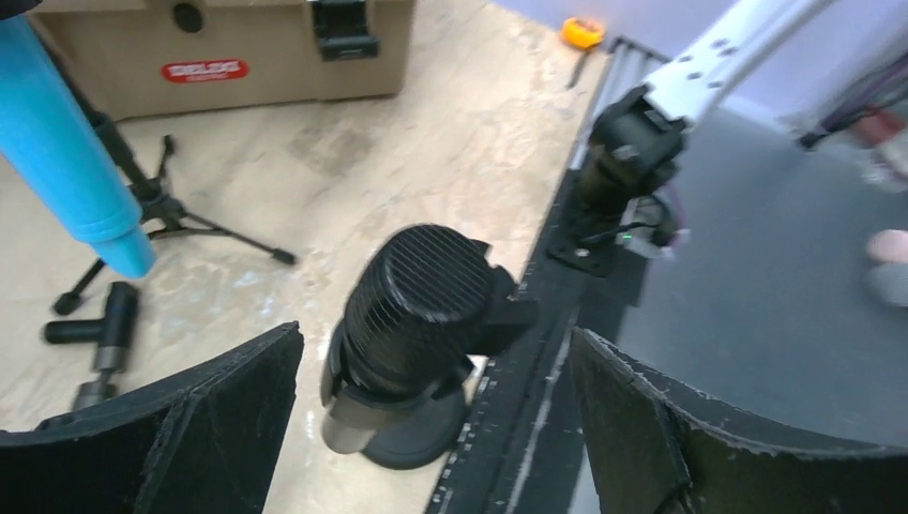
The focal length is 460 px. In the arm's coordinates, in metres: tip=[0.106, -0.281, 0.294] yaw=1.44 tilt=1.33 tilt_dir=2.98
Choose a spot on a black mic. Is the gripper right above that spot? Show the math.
Black mic: at (433, 311)
Going straight down, the gripper lands at: (436, 336)
Error right in the image ≈ -0.003 m
Error up in the image ≈ -0.001 m
Image right, in the arm's axes = (cos(yaw), sin(yaw)) = (cos(1.44), sin(1.44)) = (0.130, 0.991)
Image up, in the arm's axes = (-sin(yaw), cos(yaw)) = (-0.991, 0.130)
Move = error right · image right + error up · image up = -0.003 · (0.130, 0.991) + (-0.001) · (-0.991, 0.130) = (0.001, -0.003) m
New position = tip + move = (0.106, -0.281) + (0.001, -0.003) = (0.107, -0.284) m
Distance to move = √(0.001² + (-0.003)²) = 0.003 m
Lined up (within 0.02 m)? 0.003 < 0.02, so yes
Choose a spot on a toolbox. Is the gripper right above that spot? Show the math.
Toolbox: at (159, 56)
Going straight down, the gripper lands at: (436, 336)
Error right in the image ≈ -0.255 m
Error up in the image ≈ 0.319 m
Image right, in the arm's axes = (cos(yaw), sin(yaw)) = (cos(1.44), sin(1.44)) = (0.130, 0.991)
Image up, in the arm's axes = (-sin(yaw), cos(yaw)) = (-0.991, 0.130)
Move = error right · image right + error up · image up = -0.255 · (0.130, 0.991) + 0.319 · (-0.991, 0.130) = (-0.349, -0.211) m
New position = tip + move = (0.106, -0.281) + (-0.349, -0.211) = (-0.243, -0.492) m
Distance to move = √((-0.349)² + (-0.211)²) = 0.408 m
Lined up (within 0.02 m)? 0.408 ≥ 0.02, so no
